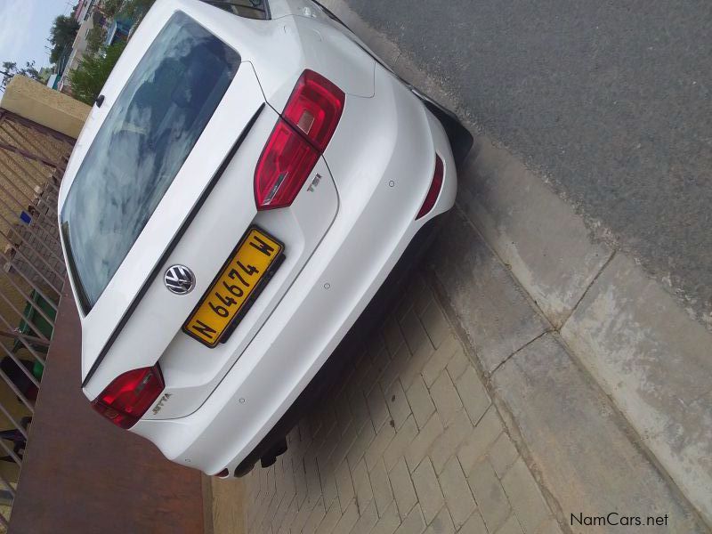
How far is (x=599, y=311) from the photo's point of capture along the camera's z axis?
95.0 inches

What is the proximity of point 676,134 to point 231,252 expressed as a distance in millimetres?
1991

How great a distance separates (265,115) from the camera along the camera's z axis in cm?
217

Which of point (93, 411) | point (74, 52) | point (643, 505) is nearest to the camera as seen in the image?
point (643, 505)

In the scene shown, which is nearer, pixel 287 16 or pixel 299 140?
pixel 299 140

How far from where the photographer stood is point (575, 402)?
7.64 feet

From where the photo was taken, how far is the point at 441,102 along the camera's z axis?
3.79m

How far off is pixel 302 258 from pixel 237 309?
355 mm

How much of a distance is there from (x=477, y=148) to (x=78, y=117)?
575cm

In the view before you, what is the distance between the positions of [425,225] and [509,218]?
64 cm

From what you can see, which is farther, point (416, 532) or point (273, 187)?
point (416, 532)

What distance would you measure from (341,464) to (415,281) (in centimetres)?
118

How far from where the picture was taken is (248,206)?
7.14 feet

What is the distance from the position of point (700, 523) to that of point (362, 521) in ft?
5.57

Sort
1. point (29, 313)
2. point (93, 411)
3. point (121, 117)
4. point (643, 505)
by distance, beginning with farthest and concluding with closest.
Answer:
point (29, 313)
point (93, 411)
point (121, 117)
point (643, 505)

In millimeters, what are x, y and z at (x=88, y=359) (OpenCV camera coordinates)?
(-1228, 423, 2566)

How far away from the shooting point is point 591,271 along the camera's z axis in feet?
8.21

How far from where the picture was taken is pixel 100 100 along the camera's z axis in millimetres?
2824

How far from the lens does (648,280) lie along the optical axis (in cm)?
232

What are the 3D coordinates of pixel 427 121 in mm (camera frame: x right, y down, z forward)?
(346, -703, 2699)

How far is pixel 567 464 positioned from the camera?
7.39ft

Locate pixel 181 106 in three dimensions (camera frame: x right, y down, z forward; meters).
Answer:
(-0.74, -0.68, 2.36)

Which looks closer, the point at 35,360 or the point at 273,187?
the point at 273,187
